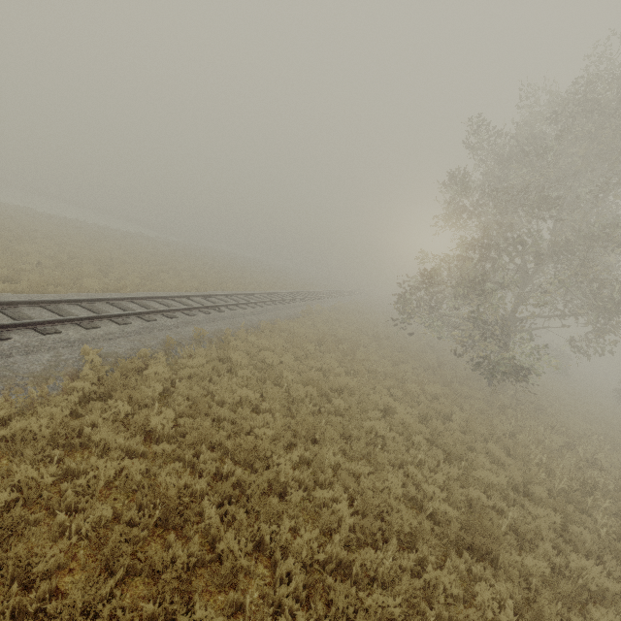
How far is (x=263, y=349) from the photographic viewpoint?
42.4ft

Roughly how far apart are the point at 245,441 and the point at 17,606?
3.57m

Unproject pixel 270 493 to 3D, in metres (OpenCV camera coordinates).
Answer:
(-0.79, 3.59, 6.09)

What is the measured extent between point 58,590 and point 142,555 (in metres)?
0.89

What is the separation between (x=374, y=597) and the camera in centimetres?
421

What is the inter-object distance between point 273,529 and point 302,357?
8.85 m

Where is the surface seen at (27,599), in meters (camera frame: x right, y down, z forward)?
(-3.00, 3.06, 3.29)

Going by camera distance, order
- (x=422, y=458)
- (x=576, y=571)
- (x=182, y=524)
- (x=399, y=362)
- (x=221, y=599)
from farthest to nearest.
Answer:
(x=399, y=362) → (x=422, y=458) → (x=576, y=571) → (x=182, y=524) → (x=221, y=599)

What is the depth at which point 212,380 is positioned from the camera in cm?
930

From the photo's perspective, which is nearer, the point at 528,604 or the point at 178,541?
the point at 178,541

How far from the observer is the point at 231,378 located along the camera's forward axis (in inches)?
395

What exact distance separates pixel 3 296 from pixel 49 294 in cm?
139

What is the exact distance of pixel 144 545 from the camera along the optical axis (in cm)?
446

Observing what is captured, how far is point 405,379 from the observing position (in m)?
15.4

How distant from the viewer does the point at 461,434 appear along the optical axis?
1062cm

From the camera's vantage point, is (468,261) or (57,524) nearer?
(57,524)

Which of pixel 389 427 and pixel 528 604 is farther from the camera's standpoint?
pixel 389 427

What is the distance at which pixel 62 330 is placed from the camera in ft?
27.7

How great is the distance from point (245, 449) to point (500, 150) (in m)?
19.3

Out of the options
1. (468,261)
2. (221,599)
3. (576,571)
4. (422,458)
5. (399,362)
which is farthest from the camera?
(399,362)

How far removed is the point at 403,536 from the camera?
570 centimetres
